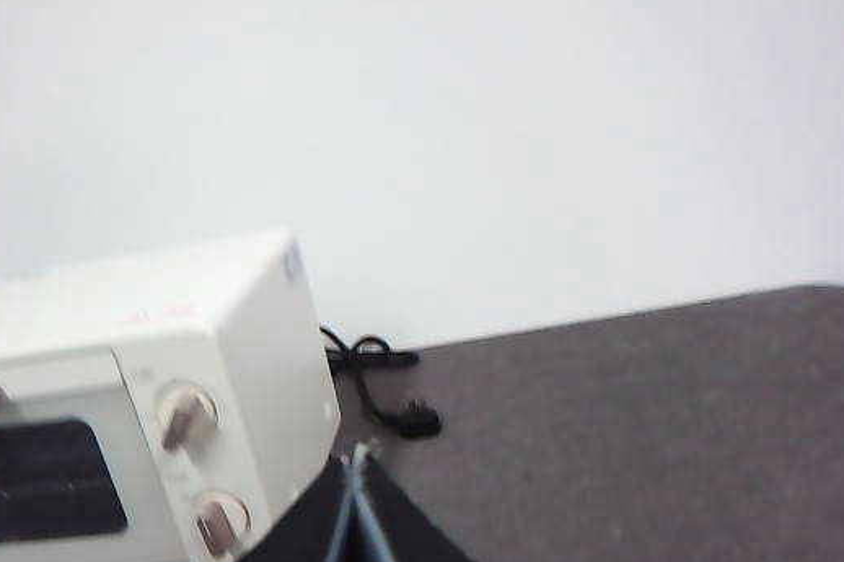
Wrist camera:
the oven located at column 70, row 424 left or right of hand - Left.
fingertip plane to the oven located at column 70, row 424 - 0.28 meters.
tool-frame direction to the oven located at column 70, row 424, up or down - Down.
